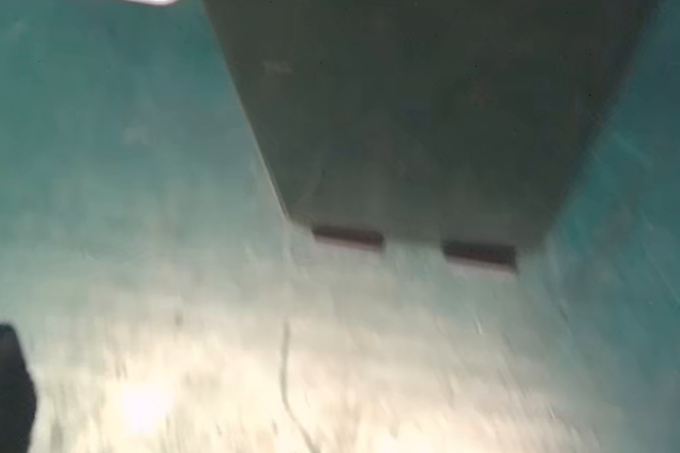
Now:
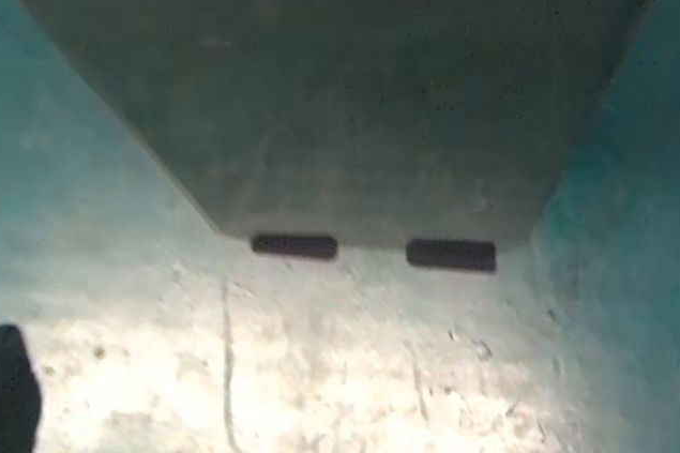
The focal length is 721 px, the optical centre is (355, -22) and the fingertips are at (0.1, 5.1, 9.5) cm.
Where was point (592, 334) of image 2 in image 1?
[597, 334]
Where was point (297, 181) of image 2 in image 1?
[350, 186]
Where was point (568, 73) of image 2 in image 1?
[582, 109]
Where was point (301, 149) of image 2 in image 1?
[353, 160]
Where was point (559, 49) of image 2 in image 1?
[576, 88]
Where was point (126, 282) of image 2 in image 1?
[204, 261]
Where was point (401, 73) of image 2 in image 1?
[439, 102]
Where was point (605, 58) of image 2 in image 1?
[605, 97]
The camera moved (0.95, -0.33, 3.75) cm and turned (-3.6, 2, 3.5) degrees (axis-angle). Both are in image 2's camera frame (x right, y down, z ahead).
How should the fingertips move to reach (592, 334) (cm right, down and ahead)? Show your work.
Same point in image 1: (597, 334)
Lens distortion: small
With the camera's turn undone = (597, 334) rotated by (3.6, -2, -3.5) degrees = (582, 262)
Parallax in y = 262 - 334 = -72 px
Pixels from centre = 262 - (-22) = 284 px
Depth = (focal length · move down - pixels from centre · move ahead) / parallax = (721 · (-0.33) - 284 · 3.75) / (-72) = (-237.93 - 1065) / (-72) = -1302.93 / (-72) = 18.1 cm
Right of the camera ≈ 6.0 cm
Down from the camera ≈ 8.3 cm
Offset = (right, down, depth) - fingertips = (6.0, 8.3, 18.1) - (0.1, 5.1, 9.5) = (5.9, 3.2, 8.6) cm
If I closed now, would that point be between the fingertips? no
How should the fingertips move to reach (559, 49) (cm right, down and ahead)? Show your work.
Same point in image 1: (576, 88)
Lens distortion: small, but non-square pixels can throw off triangulation
Estimated depth ≈ 8.4 cm
Right of the camera = (x - centre x) · depth / focal length = (559 - 355) · 8.4 / 721 = 2.4 cm
Down from the camera = (y - centre y) · depth / focal length = (49 - (-22)) · 8.4 / 721 = 0.8 cm
Offset = (right, down, depth) - fingertips = (2.4, 0.8, 8.4) - (0.1, 5.1, 9.5) = (2.3, -4.3, -1.1) cm
If I closed now, would that point be between the fingertips? no
